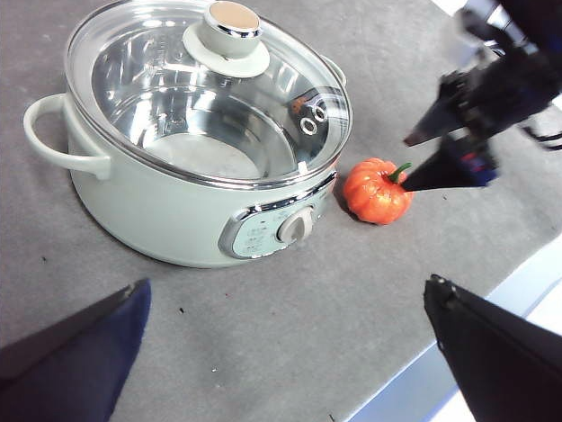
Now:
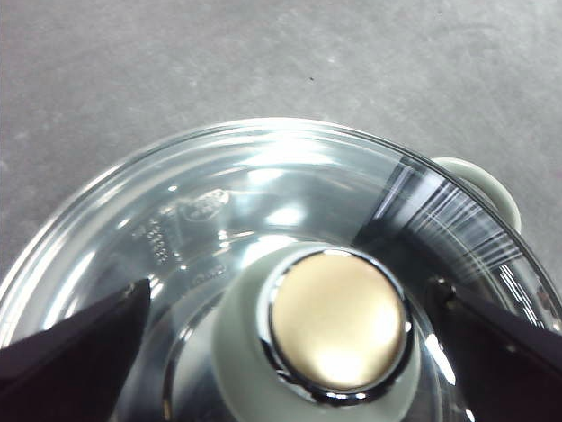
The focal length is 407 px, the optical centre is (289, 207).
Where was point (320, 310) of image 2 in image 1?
[232, 12]
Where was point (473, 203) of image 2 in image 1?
[323, 61]
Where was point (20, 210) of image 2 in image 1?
[50, 61]
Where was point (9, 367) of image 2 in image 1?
on the gripper
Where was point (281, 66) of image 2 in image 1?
hidden
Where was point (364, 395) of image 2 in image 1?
[243, 33]
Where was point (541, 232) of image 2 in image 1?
[389, 152]
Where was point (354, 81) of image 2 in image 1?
hidden
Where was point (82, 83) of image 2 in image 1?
hidden
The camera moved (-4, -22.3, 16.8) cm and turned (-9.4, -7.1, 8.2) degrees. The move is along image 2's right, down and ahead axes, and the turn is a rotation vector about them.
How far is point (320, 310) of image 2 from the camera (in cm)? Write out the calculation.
Match in image 1: (232, 12)
Lens distortion: small
Without the rotation = (232, 12) rotated by (9.4, 7.1, -8.2) degrees = (245, -66)
Disparity in y = -66 - 310 = -376 px
Pixels from centre = -66 - 207 = -273 px
Depth = (focal length * move down - pixels from centre * move ahead) / disparity = (407 * (-22.3) - (-273) * 16.8) / (-376) = (-9076.1 - (-4586.4)) / (-376) = -4489.7 / (-376) = 11.9 cm
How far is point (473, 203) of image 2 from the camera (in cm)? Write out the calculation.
Match in image 1: (323, 61)
Lens distortion: small
Without the rotation = (323, 61) rotated by (9.4, 7.1, -8.2) degrees = (351, -30)
Disparity in y = -30 - 203 = -233 px
Pixels from centre = -30 - 207 = -237 px
Depth = (focal length * move down - pixels from centre * move ahead) / disparity = (407 * (-22.3) - (-237) * 16.8) / (-233) = (-9076.1 - (-3981.6)) / (-233) = -5094.5 / (-233) = 21.9 cm
